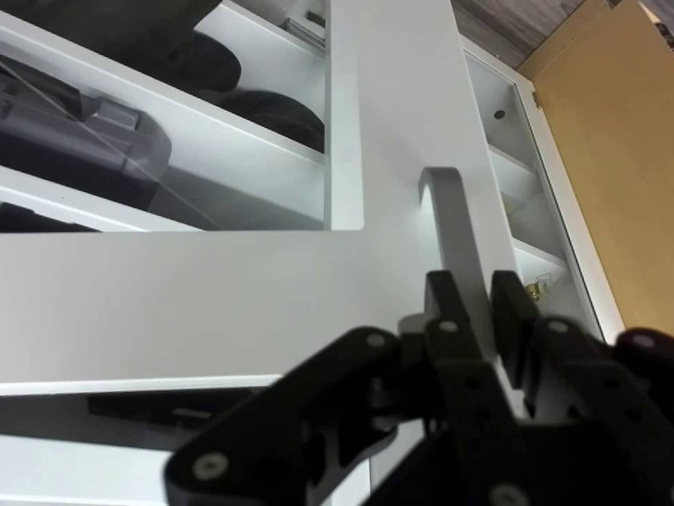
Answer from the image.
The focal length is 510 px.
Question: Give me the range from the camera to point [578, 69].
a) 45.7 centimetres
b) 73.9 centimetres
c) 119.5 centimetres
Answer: c

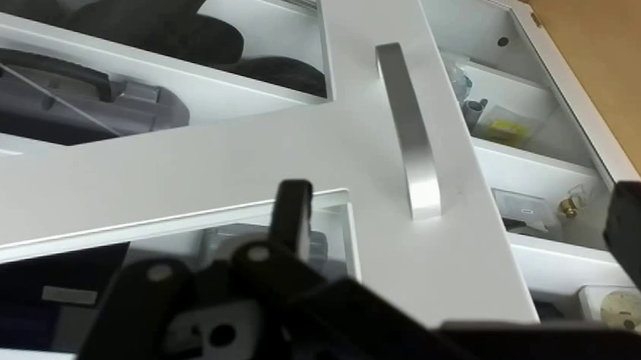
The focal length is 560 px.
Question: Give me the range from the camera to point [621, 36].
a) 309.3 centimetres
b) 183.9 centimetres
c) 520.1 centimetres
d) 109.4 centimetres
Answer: d

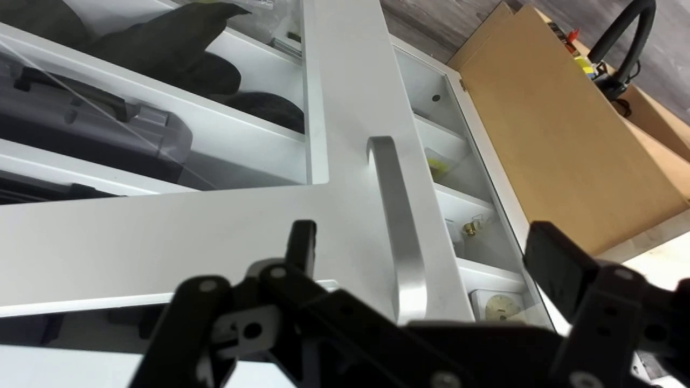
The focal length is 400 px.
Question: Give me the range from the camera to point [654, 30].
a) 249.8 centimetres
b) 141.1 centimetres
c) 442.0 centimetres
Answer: b

